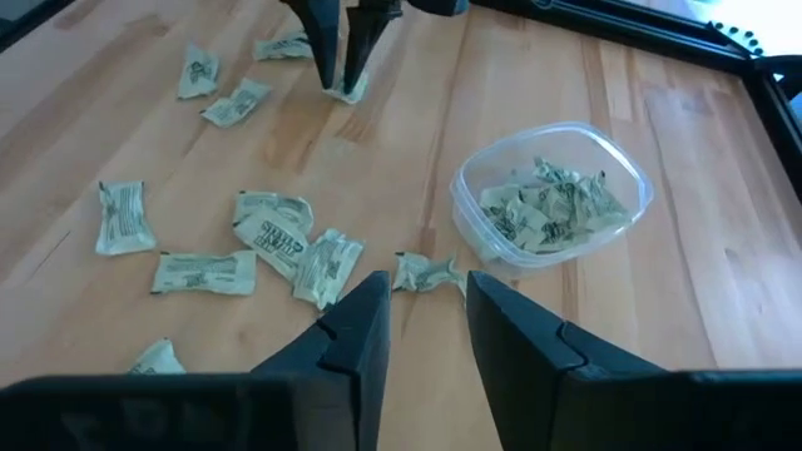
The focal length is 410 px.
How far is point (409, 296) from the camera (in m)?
0.27
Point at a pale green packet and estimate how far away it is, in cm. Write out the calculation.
Pixel: (191, 271)
Edge pixels: (156, 273), (255, 273)
Apparent span = 255 - 156 = 99 px
Real span ≈ 5.8 cm
Depth = focal length * real span / apparent span = 410 * 5.8 / 99 = 24.0 cm
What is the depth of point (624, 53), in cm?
49.2
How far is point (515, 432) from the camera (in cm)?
7.7
